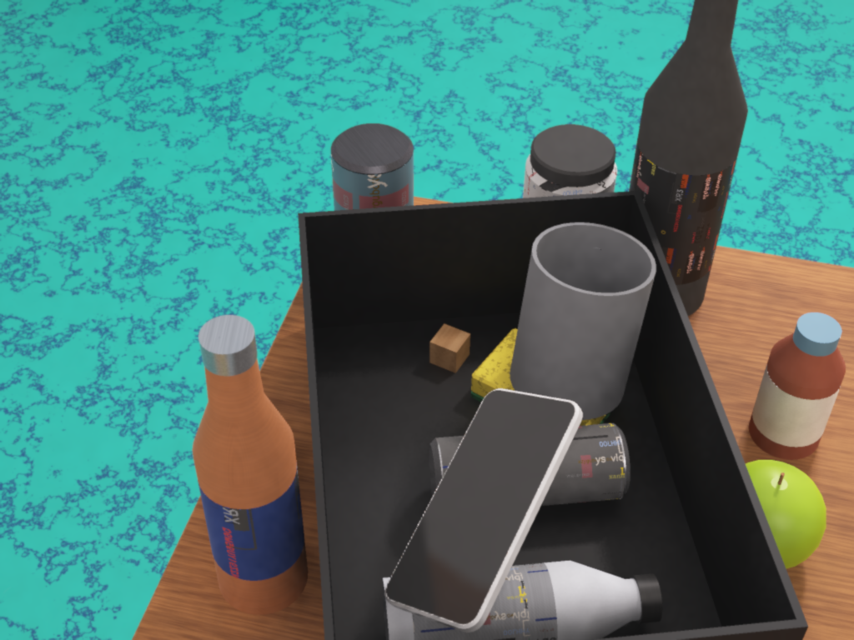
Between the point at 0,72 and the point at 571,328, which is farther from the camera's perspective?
the point at 0,72

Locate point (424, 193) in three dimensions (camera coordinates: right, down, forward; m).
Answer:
(-0.006, -0.260, 2.470)

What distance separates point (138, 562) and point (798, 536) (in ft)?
4.173

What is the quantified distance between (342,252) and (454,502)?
10.14 inches

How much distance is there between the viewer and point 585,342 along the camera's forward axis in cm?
81.5

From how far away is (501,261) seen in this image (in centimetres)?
94.5

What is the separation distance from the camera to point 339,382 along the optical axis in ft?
3.051

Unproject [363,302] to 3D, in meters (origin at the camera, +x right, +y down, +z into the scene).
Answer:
(-0.051, -0.014, 0.959)

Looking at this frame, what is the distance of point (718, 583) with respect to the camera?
780 mm

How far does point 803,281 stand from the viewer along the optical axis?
40.28 inches

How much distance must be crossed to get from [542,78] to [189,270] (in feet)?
3.230

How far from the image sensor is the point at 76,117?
2.649 m

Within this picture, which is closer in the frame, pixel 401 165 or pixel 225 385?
pixel 225 385

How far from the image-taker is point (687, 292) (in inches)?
38.12

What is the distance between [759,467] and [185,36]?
7.807 ft

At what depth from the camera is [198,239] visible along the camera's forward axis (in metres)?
2.360

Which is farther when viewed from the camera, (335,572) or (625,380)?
(625,380)
